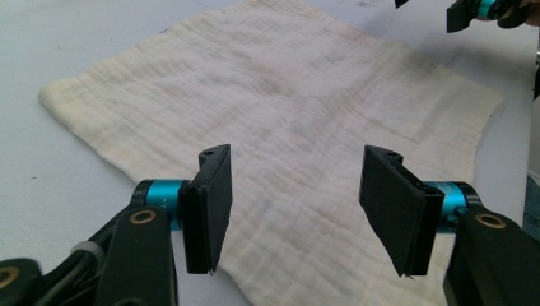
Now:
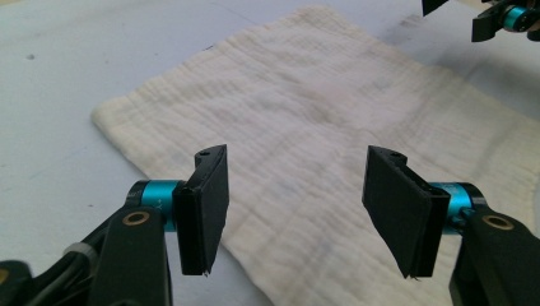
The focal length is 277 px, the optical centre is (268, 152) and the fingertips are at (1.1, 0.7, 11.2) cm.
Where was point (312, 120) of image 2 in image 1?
[262, 92]
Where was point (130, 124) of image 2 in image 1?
[78, 102]
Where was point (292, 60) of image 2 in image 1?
[245, 39]
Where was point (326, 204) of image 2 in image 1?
[269, 164]
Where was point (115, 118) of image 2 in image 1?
[63, 96]
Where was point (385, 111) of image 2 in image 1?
[334, 81]
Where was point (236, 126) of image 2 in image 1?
[185, 100]
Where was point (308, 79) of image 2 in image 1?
[261, 55]
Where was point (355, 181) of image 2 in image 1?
[300, 143]
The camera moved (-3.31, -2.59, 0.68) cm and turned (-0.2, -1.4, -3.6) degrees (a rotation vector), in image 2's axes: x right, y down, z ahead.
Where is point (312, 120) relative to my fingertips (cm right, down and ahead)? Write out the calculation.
Same point in image 1: (262, 92)
Lens distortion: small
Without the rotation = (262, 92) rotated by (0.2, 1.4, 3.6) degrees = (273, 91)
Disparity in x = 273 - 312 = -39 px
Pixels from centre = 273 - 268 = 5 px
Depth = (focal length × move right - pixels from centre × move ahead) / disparity = (277 × (-3.31) - 5 × 0.68) / (-39) = (-916.87 - 3.4) / (-39) = -920.27 / (-39) = 23.6 cm
Right of the camera = (x - centre x) × depth / focal length = (312 - 268) × 23.6 / 277 = 3.7 cm
Down from the camera = (y - centre y) × depth / focal length = (120 - 152) × 23.6 / 277 = -2.7 cm
From the fingertips = (right, down, depth) - fingertips = (3.7, -2.7, 23.6) - (1.1, 0.7, 11.2) = (2.6, -3.4, 12.4) cm
Between the fingers? no
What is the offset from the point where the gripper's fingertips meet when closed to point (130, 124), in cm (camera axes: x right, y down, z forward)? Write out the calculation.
Same point in image 1: (78, 102)
Lens distortion: small
Without the rotation = (78, 102) rotated by (0.2, 1.4, 3.6) degrees = (91, 90)
Disparity in x = 91 - 130 = -39 px
Pixels from centre = 91 - 268 = -177 px
Depth = (focal length × move right - pixels from centre × move ahead) / disparity = (277 × (-3.31) - (-177) × 0.68) / (-39) = (-916.87 - (-120.36)) / (-39) = -796.51 / (-39) = 20.4 cm
Right of the camera = (x - centre x) × depth / focal length = (130 - 268) × 20.4 / 277 = -10.2 cm
Down from the camera = (y - centre y) × depth / focal length = (124 - 152) × 20.4 / 277 = -2.1 cm
From the fingertips = (right, down, depth) - fingertips = (-10.2, -2.1, 20.4) - (1.1, 0.7, 11.2) = (-11.3, -2.8, 9.2) cm
Between the fingers? no
